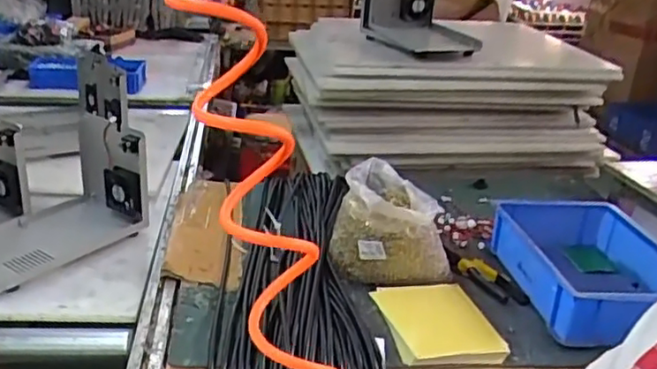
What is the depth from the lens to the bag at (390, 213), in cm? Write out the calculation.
Opposite edges: (382, 159), (382, 286)
Actual span across the view ≈ 19.6 cm
Span in the image = 286 - 159 = 127 px
Focal length ≈ 630 px
Distance = focal length × actual span / span in the image = 630 × 19.6 / 127 = 97.2 cm
